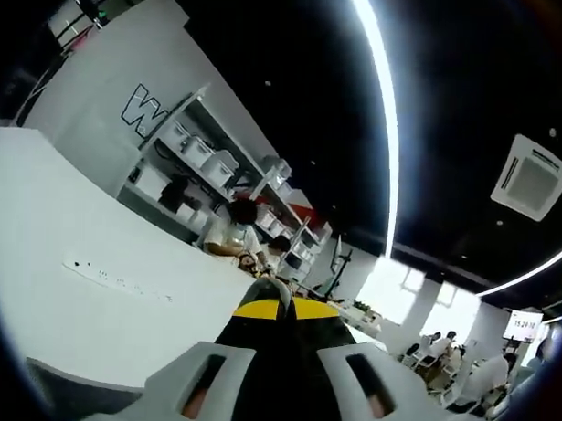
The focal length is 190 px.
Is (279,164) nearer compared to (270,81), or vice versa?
(270,81)

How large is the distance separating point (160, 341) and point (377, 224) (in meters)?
4.367

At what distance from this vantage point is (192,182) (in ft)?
8.186

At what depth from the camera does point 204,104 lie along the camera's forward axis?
1.694 metres

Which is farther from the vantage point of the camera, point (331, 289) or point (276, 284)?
point (331, 289)

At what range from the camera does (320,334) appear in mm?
68

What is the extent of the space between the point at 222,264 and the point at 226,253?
25.0cm

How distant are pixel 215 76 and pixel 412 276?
6342 millimetres

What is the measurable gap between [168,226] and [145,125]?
140.4 centimetres

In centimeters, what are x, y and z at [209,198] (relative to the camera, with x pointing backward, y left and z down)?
(-277.5, 107.2, -18.0)

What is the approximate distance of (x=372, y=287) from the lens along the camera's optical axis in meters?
4.619

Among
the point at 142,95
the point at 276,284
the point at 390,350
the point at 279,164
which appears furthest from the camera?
the point at 390,350

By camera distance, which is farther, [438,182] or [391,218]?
[391,218]

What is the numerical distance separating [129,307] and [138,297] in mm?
49

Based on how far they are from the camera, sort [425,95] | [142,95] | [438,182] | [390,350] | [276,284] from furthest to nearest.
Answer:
[390,350] > [438,182] > [142,95] > [425,95] > [276,284]

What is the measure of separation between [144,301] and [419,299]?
19.331 feet

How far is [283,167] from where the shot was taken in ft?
9.582

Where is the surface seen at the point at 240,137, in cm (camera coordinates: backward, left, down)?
(-283.3, 63.0, -114.2)

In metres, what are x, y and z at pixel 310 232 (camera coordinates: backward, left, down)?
(-3.965, -0.605, 0.453)

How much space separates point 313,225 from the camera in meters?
4.658

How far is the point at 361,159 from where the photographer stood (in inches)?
102.38

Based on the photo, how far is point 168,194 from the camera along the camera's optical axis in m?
2.007

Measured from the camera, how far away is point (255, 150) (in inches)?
123.32
